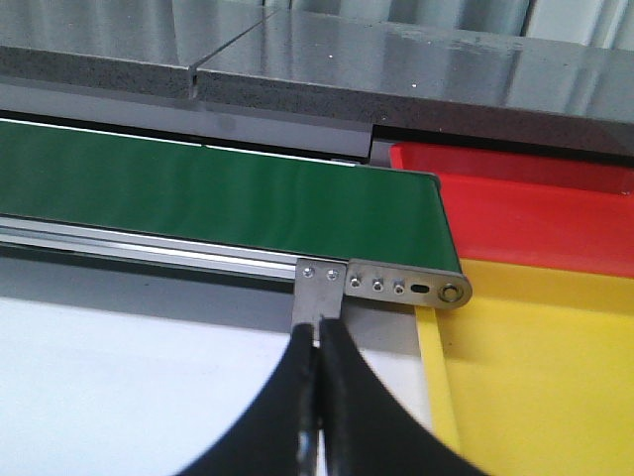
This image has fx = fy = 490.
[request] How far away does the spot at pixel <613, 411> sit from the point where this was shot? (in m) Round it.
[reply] about 0.32 meters
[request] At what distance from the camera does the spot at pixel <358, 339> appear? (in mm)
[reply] about 354 millimeters
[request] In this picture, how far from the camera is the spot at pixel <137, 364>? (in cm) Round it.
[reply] about 32 centimeters
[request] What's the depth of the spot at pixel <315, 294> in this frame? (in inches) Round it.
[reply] about 13 inches
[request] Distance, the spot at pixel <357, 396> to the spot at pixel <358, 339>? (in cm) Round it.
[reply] about 28 centimeters
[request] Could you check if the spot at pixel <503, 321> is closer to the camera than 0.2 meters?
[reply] no
